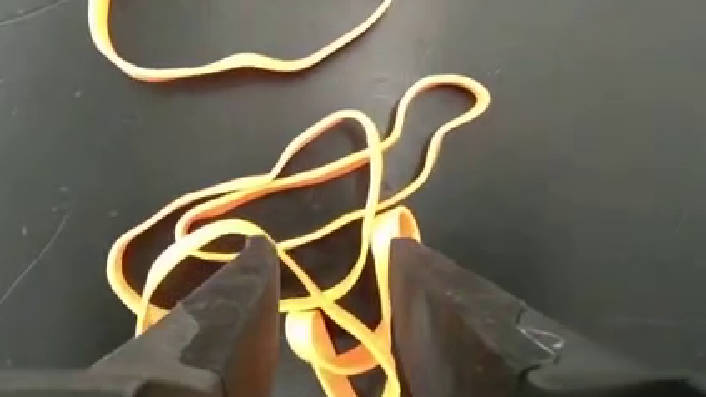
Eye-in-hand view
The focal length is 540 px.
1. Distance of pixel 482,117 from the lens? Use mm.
about 135 mm
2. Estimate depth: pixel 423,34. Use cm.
about 13.3 cm
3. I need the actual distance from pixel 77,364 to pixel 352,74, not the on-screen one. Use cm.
about 9.7 cm
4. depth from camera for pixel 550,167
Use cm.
about 13.8 cm
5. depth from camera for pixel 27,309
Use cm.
about 12.4 cm
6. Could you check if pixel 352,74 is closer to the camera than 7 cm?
no
